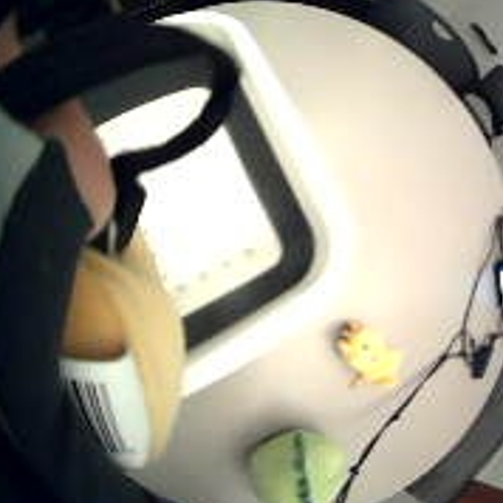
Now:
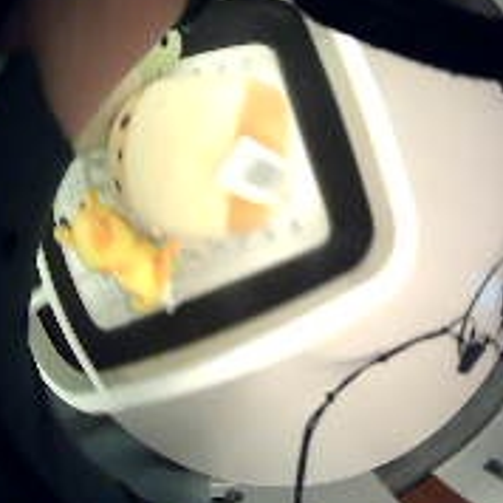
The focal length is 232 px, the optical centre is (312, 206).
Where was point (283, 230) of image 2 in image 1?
[238, 257]
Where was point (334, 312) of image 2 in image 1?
[277, 327]
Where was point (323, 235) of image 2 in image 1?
[277, 256]
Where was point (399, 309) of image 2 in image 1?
[381, 333]
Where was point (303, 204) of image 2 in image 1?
[260, 229]
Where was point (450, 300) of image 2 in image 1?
[440, 319]
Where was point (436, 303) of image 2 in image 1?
[424, 323]
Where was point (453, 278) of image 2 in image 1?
[440, 294]
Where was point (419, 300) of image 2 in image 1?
[403, 322]
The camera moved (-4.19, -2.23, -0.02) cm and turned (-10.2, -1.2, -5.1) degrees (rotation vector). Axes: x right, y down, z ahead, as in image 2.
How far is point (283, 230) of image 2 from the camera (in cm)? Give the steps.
In image 1: (238, 257)
Lens distortion: small
With the camera's turn undone = (238, 257) rotated by (10.2, 1.2, 5.1) degrees = (242, 208)
Shift in x = 242 - 283 = -41 px
Pixels from centre = 242 - 312 = -70 px
Depth = (focal length * move right - pixels from centre * move ahead) / shift = (232 * (-4.19) - (-70) * (-0.02)) / (-41) = (-972.08 - 1.4) / (-41) = -973.48 / (-41) = 23.7 cm
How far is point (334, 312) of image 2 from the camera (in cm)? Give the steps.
In image 1: (277, 327)
Lens distortion: too large to triangulate
Depth ~ 15.2 cm
